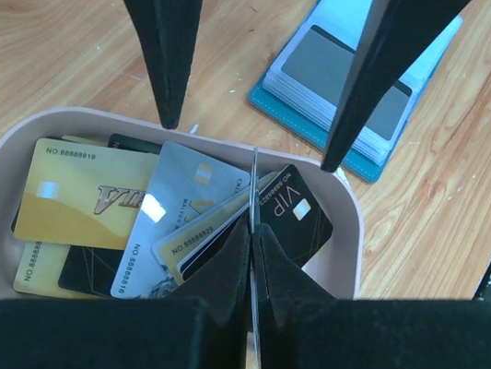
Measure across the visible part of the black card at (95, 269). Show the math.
Physical size ≈ 2.5 cm
Edges: (65, 262), (114, 274)
Size in the image = √((114 - 65)² + (274 - 262)²) = 50 px
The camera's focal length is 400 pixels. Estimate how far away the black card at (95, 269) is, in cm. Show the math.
Distance from the camera = focal length × physical size / size in the image = 400 × 2.5 / 50 = 20.0 cm
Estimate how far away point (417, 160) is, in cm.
28.2
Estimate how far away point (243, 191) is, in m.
0.23
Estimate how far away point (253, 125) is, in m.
0.27
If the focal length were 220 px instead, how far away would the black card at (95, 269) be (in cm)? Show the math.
Distance from the camera = focal length × physical size / size in the image = 220 × 2.5 / 50 = 11.0 cm
